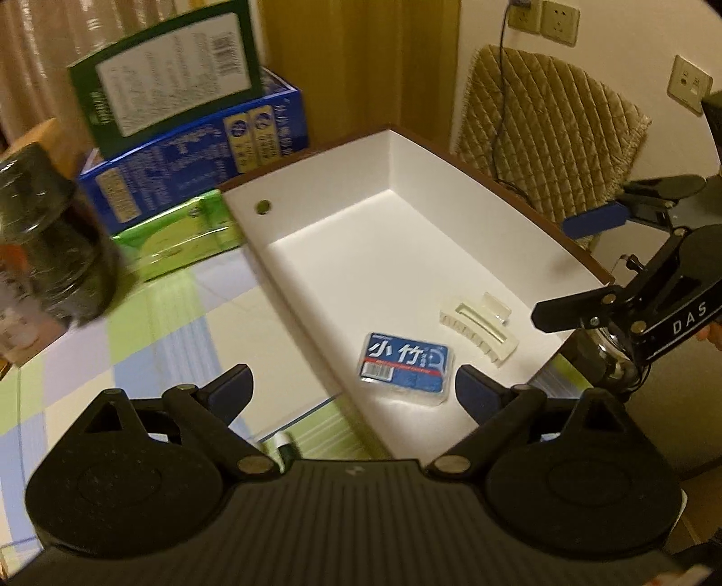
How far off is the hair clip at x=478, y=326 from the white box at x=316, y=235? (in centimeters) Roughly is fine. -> 25 centimeters
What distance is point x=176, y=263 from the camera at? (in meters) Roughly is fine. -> 0.41 meters
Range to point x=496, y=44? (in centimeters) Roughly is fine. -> 56 centimeters
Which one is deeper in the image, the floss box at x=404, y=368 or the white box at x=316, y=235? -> The white box
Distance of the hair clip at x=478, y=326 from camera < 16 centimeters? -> No
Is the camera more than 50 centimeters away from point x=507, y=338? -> No
